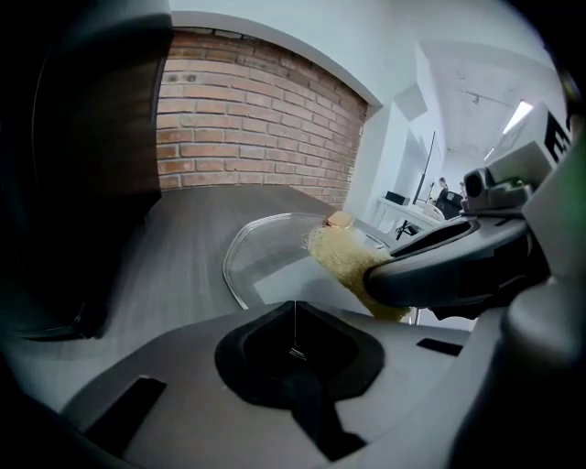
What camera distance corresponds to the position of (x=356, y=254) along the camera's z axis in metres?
0.10

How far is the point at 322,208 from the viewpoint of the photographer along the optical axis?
17.93 inches

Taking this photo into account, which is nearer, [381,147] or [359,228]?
[359,228]

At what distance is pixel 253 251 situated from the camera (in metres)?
0.20

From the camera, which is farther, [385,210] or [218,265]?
[385,210]

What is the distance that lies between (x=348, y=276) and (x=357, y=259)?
0.57 inches

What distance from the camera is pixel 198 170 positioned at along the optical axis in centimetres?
47.0

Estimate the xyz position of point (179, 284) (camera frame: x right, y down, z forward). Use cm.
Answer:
(-13.4, 6.0, 12.9)

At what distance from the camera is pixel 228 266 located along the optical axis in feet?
0.55

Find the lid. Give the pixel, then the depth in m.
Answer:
[260, 246], 0.218 m

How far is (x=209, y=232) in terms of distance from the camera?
0.23 metres

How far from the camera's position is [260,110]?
0.47m

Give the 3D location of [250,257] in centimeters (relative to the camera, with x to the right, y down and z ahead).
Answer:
(-6.2, 3.6, 19.1)

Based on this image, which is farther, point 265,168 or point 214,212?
point 265,168

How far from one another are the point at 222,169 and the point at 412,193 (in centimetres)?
208.8

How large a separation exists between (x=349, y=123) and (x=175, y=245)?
42.94 inches

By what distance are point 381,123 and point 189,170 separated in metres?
1.17

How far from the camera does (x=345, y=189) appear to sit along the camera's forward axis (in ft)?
3.36
